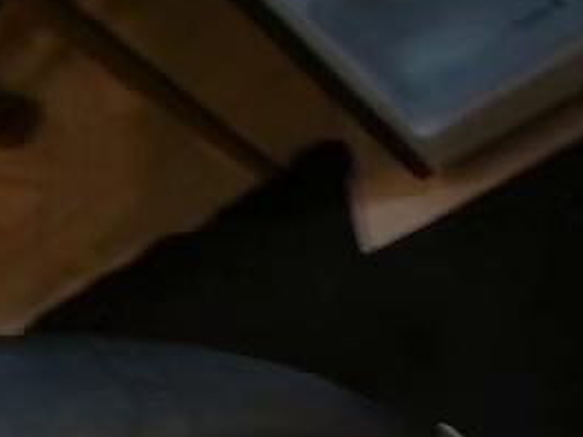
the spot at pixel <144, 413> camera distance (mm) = 329
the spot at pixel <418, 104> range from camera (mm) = 936
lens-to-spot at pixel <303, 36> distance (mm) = 846
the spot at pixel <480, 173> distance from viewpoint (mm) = 949
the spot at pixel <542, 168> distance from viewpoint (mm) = 898
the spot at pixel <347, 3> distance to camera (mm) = 858
